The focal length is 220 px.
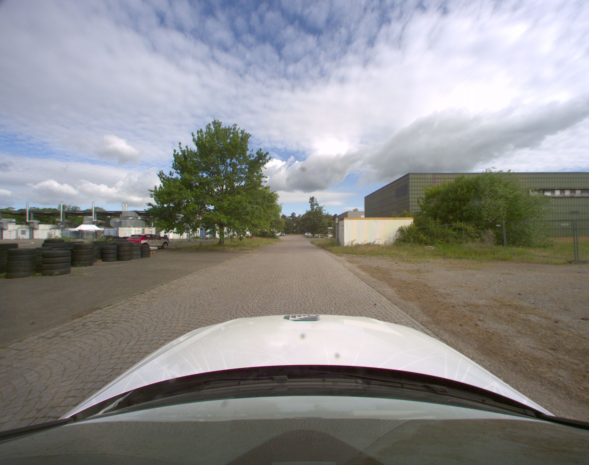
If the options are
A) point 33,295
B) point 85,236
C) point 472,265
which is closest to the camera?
point 33,295

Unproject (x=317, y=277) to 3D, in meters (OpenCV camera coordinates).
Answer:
(0.65, 1.59, 7.72)

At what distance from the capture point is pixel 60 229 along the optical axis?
55190 millimetres

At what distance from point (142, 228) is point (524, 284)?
67.8 m

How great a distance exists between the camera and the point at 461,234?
18437 millimetres

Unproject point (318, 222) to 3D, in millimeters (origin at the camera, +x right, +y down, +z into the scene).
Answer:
(6539, -2917, 72101)

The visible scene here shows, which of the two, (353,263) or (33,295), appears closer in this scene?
(33,295)

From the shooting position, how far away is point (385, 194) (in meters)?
43.1

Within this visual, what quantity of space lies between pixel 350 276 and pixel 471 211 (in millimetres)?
16713

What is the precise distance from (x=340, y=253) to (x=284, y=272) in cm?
818

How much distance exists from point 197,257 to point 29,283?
772cm

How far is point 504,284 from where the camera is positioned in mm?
6247

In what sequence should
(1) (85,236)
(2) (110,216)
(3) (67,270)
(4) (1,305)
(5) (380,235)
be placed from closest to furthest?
(4) (1,305) < (3) (67,270) < (5) (380,235) < (1) (85,236) < (2) (110,216)

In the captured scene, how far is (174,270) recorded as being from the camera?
9.07 metres

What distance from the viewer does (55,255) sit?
7.57 metres

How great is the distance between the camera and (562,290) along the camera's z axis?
5.52 metres

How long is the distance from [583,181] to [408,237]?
124 feet

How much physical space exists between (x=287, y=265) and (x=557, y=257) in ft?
45.6

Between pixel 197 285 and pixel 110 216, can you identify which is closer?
pixel 197 285

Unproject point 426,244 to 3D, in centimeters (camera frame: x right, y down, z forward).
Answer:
(1055, 105, 1812)

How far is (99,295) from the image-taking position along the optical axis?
5.44 m

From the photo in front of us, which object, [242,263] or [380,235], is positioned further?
[380,235]

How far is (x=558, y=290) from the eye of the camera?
5.57m
